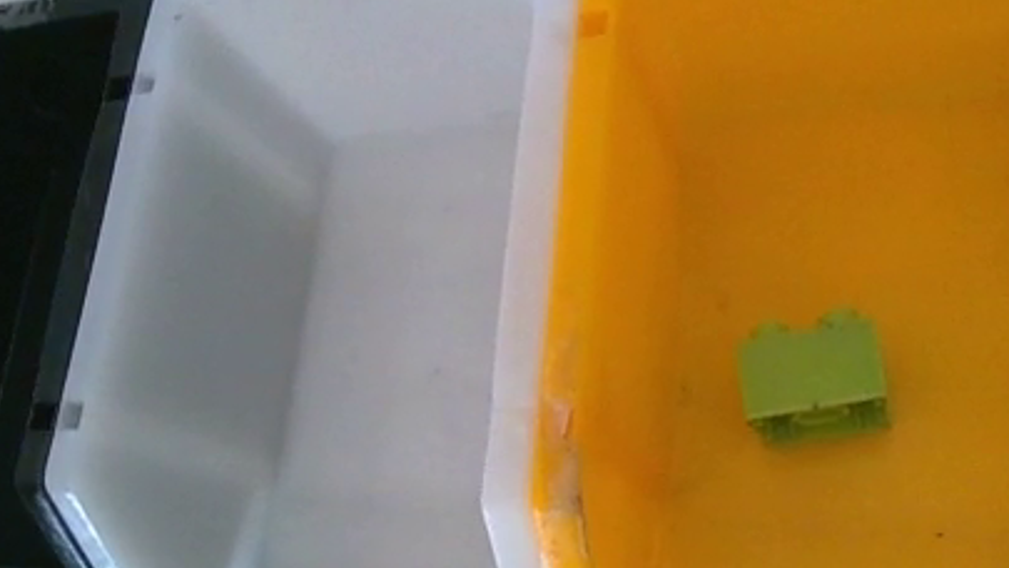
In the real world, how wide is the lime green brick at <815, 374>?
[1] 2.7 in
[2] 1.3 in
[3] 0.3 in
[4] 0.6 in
[2]
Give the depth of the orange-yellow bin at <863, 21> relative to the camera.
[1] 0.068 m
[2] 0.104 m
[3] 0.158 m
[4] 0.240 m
[4]
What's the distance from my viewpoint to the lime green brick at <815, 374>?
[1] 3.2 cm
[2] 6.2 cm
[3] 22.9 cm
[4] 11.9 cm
[3]
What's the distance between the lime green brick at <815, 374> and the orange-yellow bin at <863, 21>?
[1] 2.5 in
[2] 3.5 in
[2]
